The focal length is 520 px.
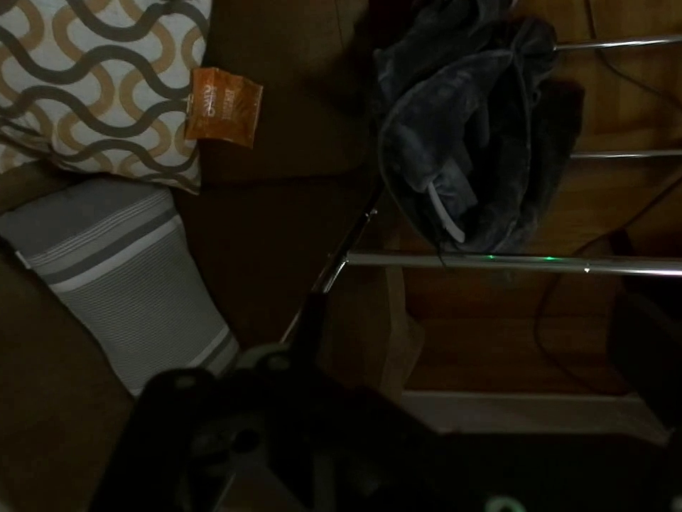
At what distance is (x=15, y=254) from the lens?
3.631 ft

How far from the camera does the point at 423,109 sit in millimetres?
700

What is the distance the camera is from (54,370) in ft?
3.695

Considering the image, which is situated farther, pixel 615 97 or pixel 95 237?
pixel 615 97

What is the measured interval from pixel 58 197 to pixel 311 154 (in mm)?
530

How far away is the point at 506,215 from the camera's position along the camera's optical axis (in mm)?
802

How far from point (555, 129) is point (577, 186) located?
21.6cm

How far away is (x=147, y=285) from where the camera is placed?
1.189m

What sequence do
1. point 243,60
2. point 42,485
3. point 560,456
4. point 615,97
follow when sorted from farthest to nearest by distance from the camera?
point 615,97 > point 42,485 > point 243,60 > point 560,456

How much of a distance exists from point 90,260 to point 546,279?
1198mm

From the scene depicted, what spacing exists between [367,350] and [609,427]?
2.855ft

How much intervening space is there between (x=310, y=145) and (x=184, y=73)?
261 mm

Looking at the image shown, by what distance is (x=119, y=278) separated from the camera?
3.760 feet

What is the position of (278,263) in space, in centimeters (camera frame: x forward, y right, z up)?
(123.2, -14.6, -1.8)

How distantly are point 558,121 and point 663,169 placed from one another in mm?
317

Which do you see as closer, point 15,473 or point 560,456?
point 560,456

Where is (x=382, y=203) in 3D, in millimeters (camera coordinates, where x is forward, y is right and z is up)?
(851, 69, 87)

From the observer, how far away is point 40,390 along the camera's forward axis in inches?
43.70

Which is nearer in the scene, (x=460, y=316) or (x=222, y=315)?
(x=222, y=315)

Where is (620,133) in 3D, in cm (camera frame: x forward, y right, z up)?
(129.4, 71.4, 31.3)

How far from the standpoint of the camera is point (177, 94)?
3.189ft

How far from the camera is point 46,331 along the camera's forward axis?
1.122 metres

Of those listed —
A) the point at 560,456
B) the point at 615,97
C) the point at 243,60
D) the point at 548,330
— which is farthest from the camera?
the point at 548,330
